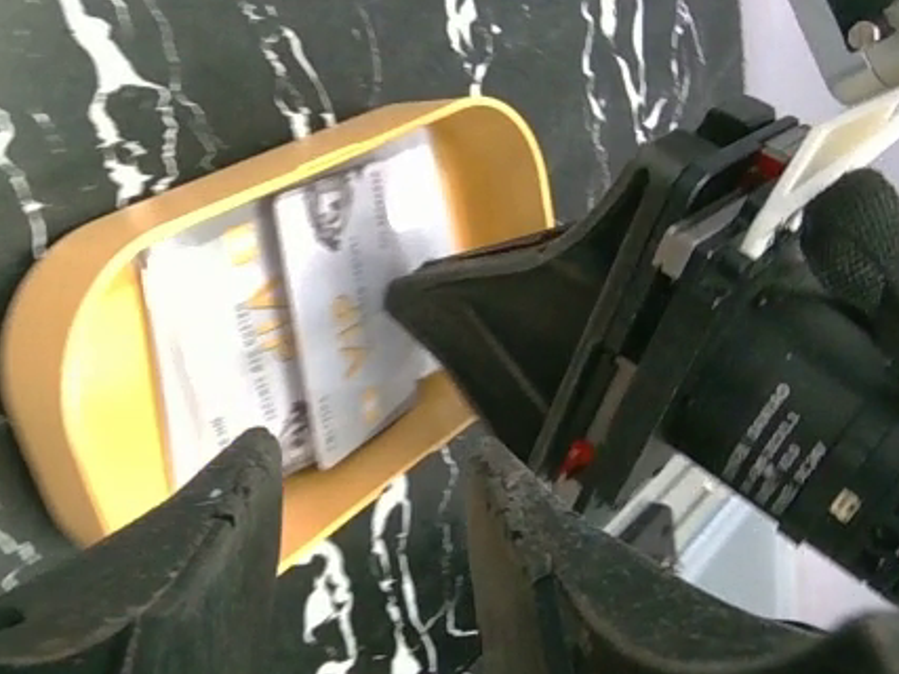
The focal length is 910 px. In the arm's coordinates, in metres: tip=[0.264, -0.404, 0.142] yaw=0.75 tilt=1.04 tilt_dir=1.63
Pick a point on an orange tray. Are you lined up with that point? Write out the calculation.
Orange tray: at (74, 359)
Going straight down, the gripper lands at: (12, 353)
Offset right in the image: about -0.007 m, after correcting for the viewing angle (in raw pixels, the point is right of the landing spot)
Offset up in the image: about 0.004 m
Image right, in the arm's axes = (cos(yaw), sin(yaw)) = (cos(0.75), sin(0.75)) = (0.732, 0.682)
Image up, in the arm's axes = (-sin(yaw), cos(yaw)) = (-0.682, 0.732)
Move = offset right * image right + offset up * image up = -0.007 * (0.732, 0.682) + 0.004 * (-0.682, 0.732) = (-0.008, -0.002) m
Goal = tip + move = (0.264, -0.404) + (-0.008, -0.002) = (0.256, -0.406) m
Length of the move = sqrt((-0.008)^2 + (-0.002)^2) = 0.008 m
Lined up (within 0.02 m)? 0.008 < 0.02, so yes
